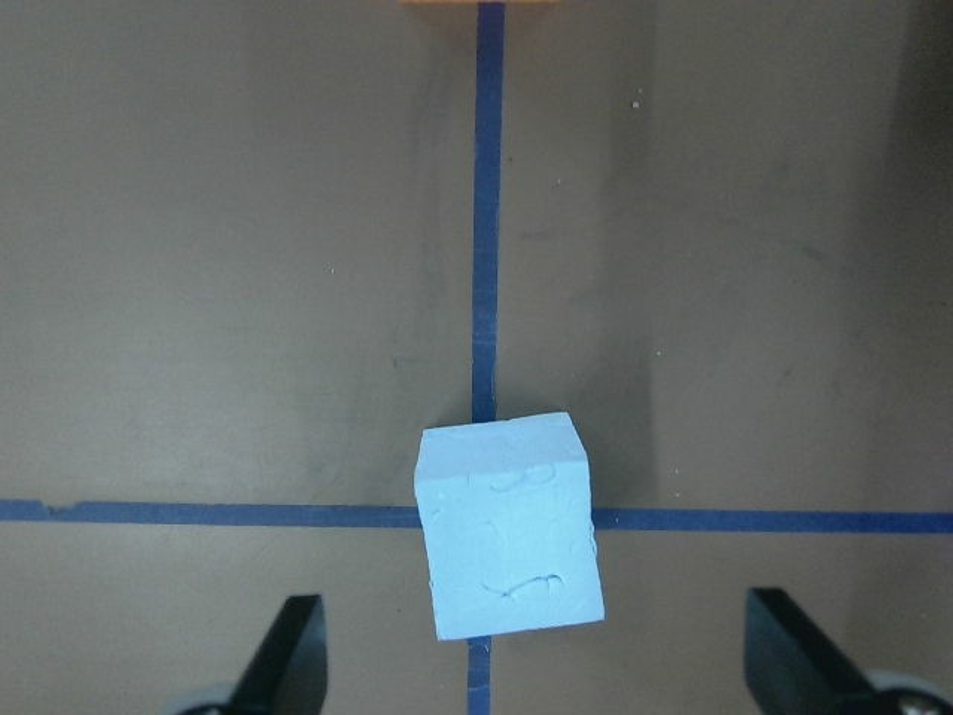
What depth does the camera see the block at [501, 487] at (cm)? About 23 centimeters from the camera.
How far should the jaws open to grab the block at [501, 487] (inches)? Looks like 2 inches.
